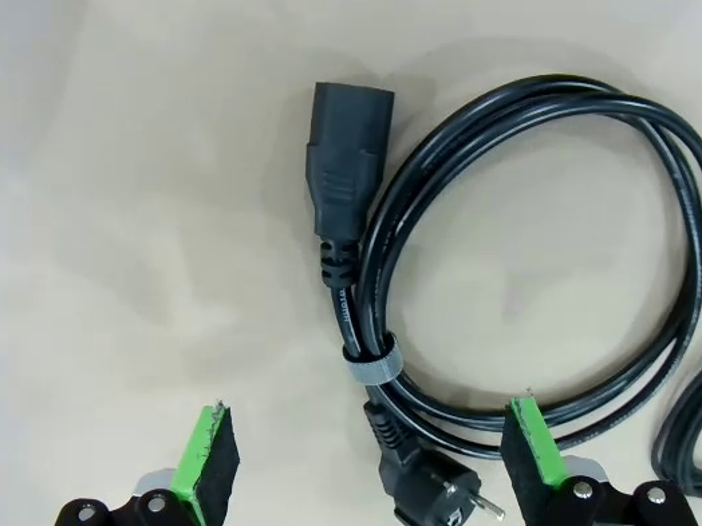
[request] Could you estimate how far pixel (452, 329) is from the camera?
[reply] The depth is 17.7 cm.
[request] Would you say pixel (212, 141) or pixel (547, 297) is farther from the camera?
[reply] It's pixel (547, 297).
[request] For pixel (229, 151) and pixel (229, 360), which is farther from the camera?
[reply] Pixel (229, 360) is the farther one.
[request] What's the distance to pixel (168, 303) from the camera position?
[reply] Somewhere near 16.8 cm.
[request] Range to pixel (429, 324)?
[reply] 17.6 cm or so.
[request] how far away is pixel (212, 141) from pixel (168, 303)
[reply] About 6.2 cm, straight-line.
